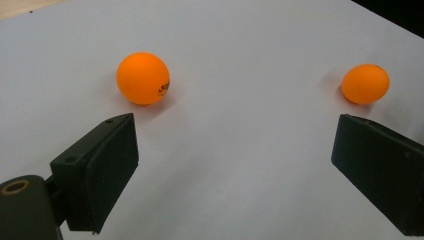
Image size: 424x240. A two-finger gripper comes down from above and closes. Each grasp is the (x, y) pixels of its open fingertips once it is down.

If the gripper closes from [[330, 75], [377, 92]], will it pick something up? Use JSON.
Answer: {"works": true}

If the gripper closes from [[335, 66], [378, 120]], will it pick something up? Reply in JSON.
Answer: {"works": true}

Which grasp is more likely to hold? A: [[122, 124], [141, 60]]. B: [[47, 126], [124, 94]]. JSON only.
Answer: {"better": "A", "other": "finger_hits_object"}

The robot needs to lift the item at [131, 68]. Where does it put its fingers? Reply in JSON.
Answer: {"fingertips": [[104, 94], [182, 87]]}

